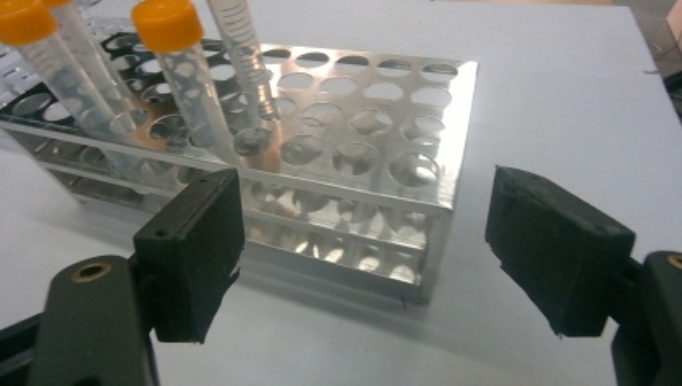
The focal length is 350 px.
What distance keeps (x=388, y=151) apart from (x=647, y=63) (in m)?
0.29

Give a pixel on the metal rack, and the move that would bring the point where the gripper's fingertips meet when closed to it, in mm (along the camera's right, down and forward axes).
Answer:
[362,161], offset (0, -19, 26)

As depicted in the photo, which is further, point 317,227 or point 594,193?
point 594,193

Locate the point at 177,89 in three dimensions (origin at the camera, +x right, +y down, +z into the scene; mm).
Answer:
(-63, -40, 134)

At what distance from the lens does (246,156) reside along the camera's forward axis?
146 mm

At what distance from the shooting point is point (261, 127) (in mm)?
157

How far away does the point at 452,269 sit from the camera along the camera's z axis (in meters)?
0.19

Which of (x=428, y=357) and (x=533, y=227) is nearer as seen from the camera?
(x=533, y=227)

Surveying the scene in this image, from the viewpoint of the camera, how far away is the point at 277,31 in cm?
38.9

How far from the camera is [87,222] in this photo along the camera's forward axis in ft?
0.75

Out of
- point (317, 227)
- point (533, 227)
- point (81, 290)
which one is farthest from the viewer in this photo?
point (317, 227)

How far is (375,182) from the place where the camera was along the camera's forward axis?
131 mm

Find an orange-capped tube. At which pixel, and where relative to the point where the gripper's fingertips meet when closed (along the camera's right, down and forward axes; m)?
(168,26), offset (-0.066, -0.062, 0.002)

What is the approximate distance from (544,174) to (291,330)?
0.595 ft

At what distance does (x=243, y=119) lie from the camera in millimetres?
162

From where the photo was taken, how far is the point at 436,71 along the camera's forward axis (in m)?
0.18

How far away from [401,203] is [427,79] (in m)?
0.08

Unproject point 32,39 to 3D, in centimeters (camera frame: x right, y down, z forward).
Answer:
(-12.0, -6.0, 13.6)

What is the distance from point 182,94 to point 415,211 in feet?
0.33
